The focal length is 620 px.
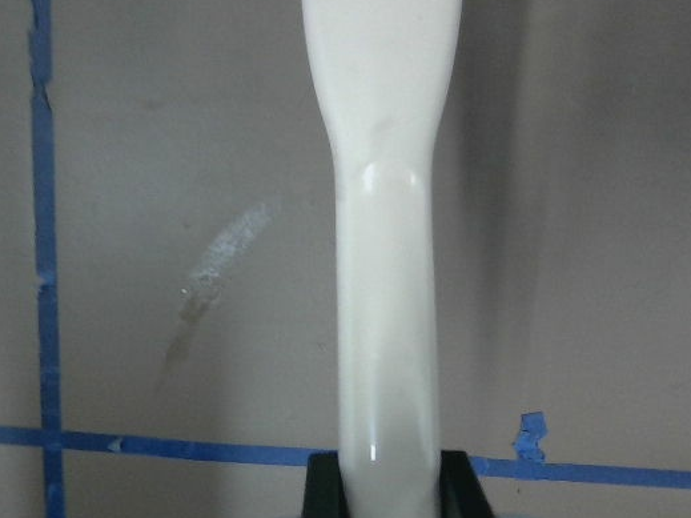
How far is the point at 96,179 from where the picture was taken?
0.298 m

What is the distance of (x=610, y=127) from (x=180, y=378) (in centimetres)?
24.7

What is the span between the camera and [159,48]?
0.284m

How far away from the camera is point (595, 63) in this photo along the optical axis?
287 millimetres

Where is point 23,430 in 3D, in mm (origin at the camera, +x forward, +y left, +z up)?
(329, 173, -92)

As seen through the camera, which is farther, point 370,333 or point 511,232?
point 511,232

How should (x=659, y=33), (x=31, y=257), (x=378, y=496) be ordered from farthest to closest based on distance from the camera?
(x=31, y=257), (x=659, y=33), (x=378, y=496)

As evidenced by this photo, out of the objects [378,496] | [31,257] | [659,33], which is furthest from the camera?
[31,257]

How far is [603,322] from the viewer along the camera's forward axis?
1.039 feet

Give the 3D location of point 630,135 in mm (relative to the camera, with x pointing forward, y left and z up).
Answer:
(295, -135, 59)

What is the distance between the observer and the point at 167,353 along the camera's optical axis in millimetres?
320

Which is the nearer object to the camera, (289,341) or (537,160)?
(537,160)

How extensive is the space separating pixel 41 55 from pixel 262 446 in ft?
0.729

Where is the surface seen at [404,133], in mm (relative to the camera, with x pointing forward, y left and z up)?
(155, -15, 31)

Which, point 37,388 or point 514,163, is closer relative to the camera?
point 514,163

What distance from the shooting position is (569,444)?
0.333 m

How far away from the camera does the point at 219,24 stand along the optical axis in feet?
0.925

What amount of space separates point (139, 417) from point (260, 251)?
0.372 ft

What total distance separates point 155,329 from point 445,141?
0.173 metres

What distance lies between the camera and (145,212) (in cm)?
30.2

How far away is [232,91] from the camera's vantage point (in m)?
0.289

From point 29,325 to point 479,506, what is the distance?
26.7cm

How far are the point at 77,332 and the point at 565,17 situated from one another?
281mm
